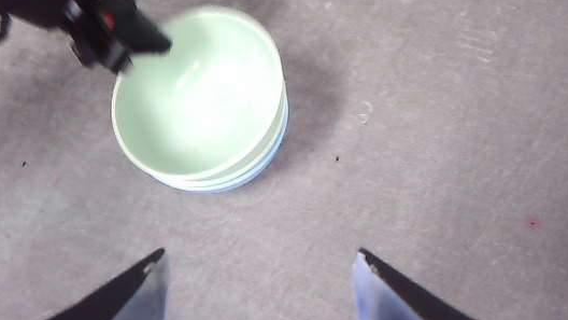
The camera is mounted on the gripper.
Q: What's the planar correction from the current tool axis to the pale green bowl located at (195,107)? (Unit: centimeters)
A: left: 6.1 centimeters, down: 3.6 centimeters
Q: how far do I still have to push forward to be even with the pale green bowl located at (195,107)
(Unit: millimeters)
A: roughly 324 millimeters
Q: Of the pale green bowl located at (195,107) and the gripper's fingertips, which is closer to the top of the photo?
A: the pale green bowl located at (195,107)
